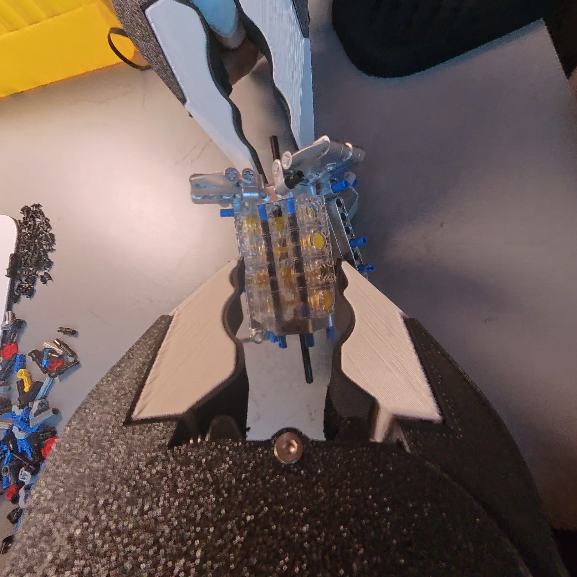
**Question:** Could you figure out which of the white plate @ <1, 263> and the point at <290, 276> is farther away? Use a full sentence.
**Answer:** As for the white plate @ <1, 263> and the point at <290, 276>, the farther away is the white plate @ <1, 263>.

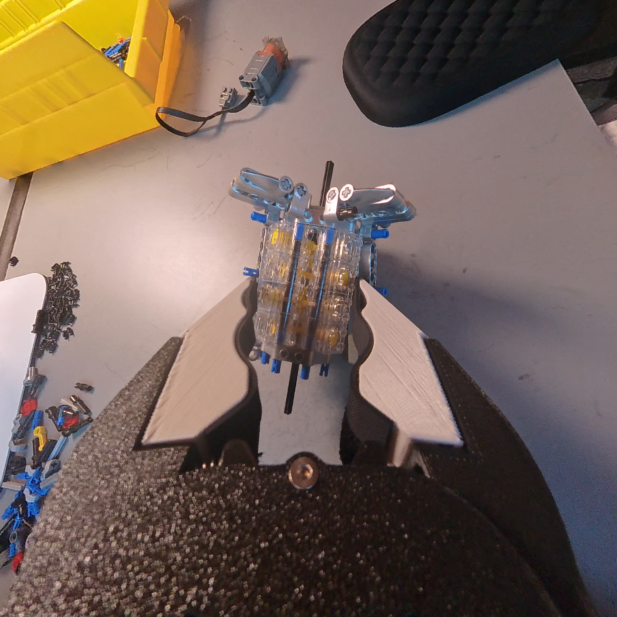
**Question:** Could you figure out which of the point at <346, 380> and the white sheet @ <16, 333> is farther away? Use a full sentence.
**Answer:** As for the point at <346, 380> and the white sheet @ <16, 333>, the farther away is the white sheet @ <16, 333>.

